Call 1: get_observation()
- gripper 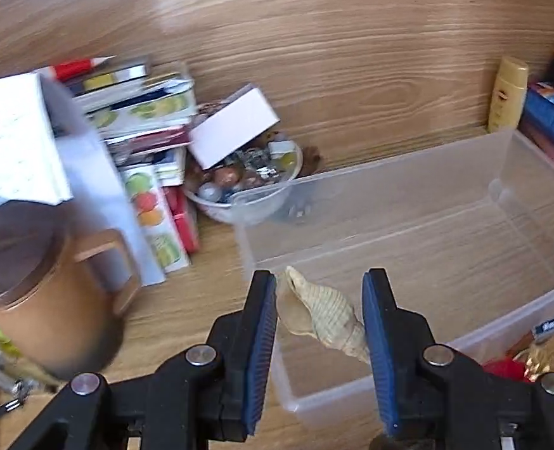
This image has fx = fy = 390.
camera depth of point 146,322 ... 12 inches.
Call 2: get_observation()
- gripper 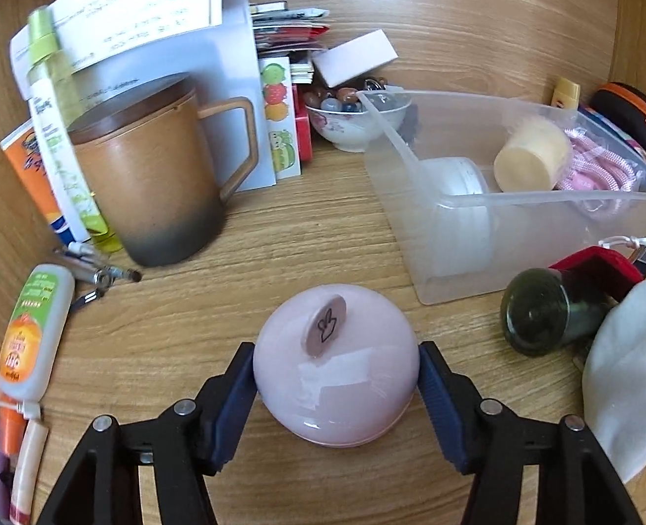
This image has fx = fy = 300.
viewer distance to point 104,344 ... 6 inches.
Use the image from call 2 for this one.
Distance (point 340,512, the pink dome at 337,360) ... 3 inches.
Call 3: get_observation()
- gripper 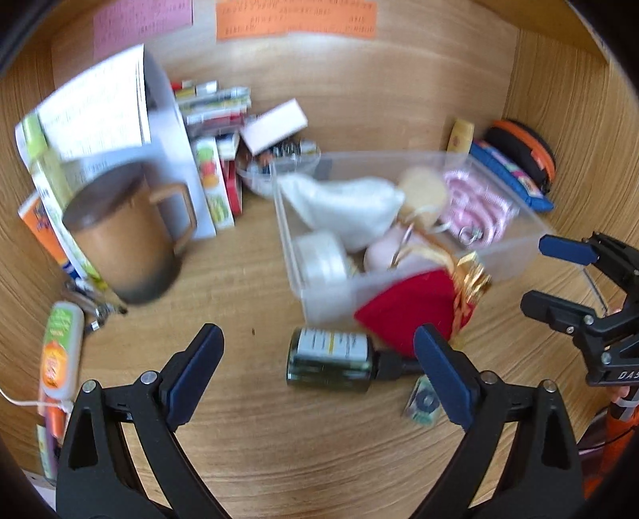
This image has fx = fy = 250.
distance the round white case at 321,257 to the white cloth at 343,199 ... 2 inches.
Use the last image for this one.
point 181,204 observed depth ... 8 inches.
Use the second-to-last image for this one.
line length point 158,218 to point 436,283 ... 6 inches.
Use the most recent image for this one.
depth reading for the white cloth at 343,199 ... 7 inches.
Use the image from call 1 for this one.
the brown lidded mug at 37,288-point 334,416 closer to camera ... The brown lidded mug at 37,288.
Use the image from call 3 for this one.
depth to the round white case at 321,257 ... 6 inches.
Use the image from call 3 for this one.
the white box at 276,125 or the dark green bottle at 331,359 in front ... The dark green bottle.
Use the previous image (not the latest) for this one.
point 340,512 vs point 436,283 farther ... Point 436,283.
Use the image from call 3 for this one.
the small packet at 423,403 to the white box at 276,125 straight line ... 12 inches.
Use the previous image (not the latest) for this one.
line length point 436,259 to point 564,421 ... 4 inches.
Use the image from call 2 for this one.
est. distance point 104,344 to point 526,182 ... 13 inches.
